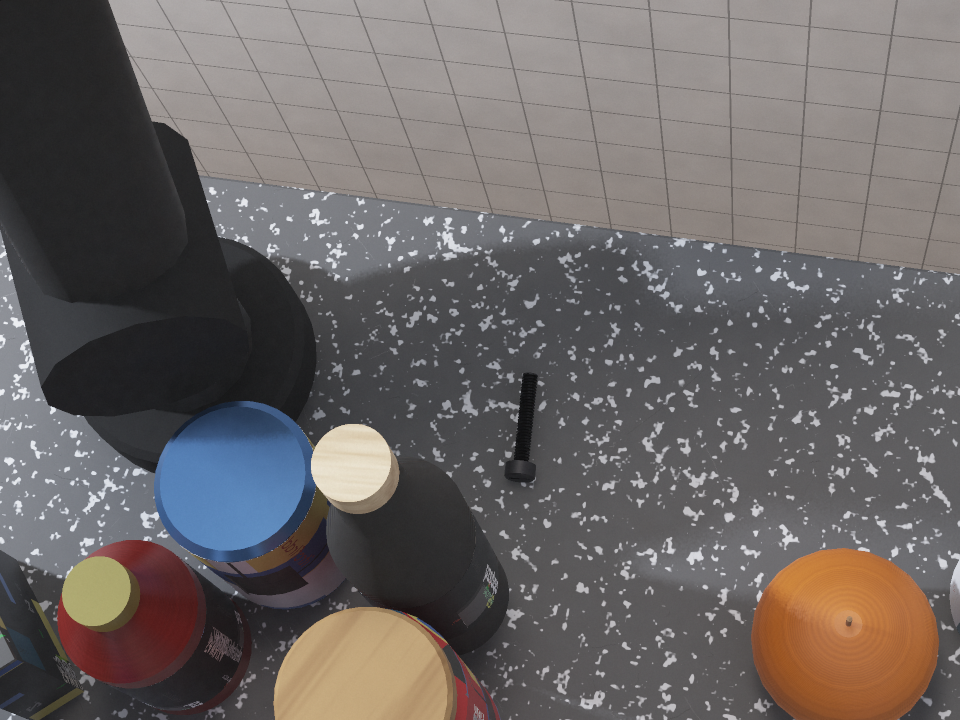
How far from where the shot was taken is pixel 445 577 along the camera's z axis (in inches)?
29.21

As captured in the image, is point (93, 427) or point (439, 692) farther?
point (93, 427)

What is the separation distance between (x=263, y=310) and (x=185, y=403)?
0.062 meters

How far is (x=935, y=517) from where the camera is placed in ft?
2.816

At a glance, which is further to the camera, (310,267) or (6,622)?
(310,267)

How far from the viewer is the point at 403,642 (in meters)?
0.727

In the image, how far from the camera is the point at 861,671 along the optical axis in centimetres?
76.9

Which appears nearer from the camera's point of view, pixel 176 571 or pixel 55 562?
pixel 176 571

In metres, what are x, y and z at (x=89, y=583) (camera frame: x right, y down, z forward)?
(-0.165, 0.095, 0.764)

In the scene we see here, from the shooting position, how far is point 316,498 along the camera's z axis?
31.42 inches

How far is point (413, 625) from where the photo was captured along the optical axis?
72.9 centimetres

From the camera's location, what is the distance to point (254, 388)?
0.891m

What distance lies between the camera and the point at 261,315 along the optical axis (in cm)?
90.3

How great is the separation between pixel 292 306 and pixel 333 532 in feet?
0.650

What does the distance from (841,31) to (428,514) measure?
406 millimetres

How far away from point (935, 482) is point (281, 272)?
33.8 centimetres

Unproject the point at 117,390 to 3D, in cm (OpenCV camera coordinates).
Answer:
(-16.2, 1.4, 80.5)
